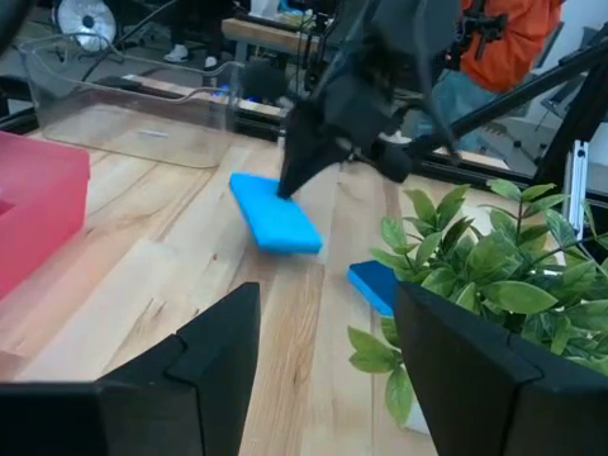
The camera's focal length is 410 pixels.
i need the depth for the surface at (300,123)
Roughly 39.8 centimeters from the viewpoint.
In this picture, how far from the camera is the surface at (502,274)?
The camera is 18.2 centimeters from the surface at (502,274).
how far the surface at (532,233) from the surface at (165,270)
About 27.2 centimeters, straight-line.
Which of these is closer to the viewer: the surface at (580,354) or the surface at (165,270)?
Looks like the surface at (580,354).
farther from camera: the surface at (436,148) or the surface at (217,200)?
The surface at (436,148) is the farther one.
9.4 centimeters — is the surface at (532,233) closer than that to the camera? Answer yes or no.
no
